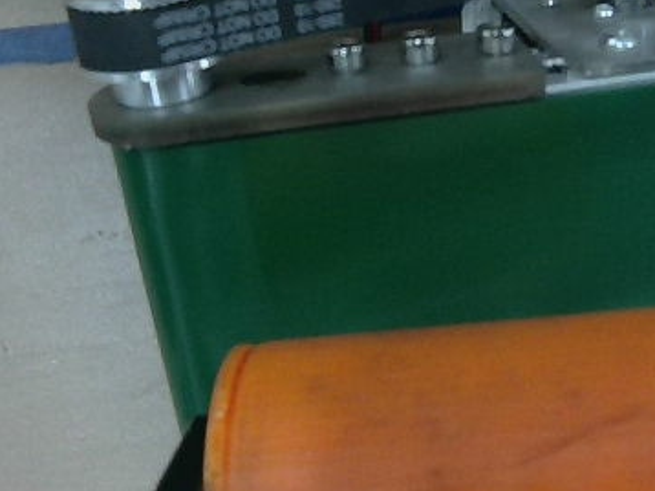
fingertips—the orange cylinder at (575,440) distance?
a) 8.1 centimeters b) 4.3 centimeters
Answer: b
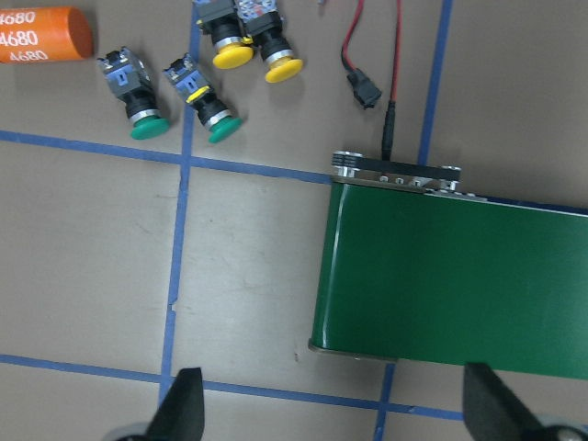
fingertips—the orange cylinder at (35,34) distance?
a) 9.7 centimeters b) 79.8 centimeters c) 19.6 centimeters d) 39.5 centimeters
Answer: d
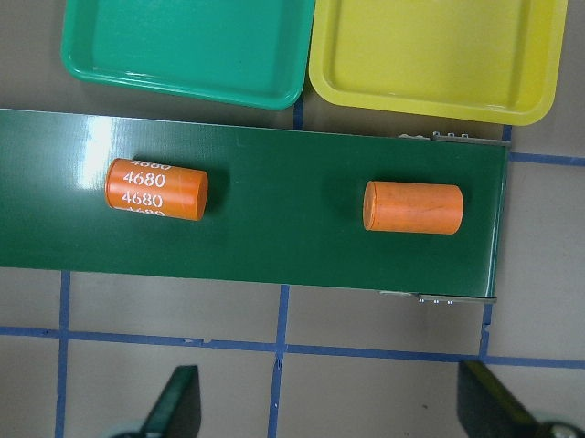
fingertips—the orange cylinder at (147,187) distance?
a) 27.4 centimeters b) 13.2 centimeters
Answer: a
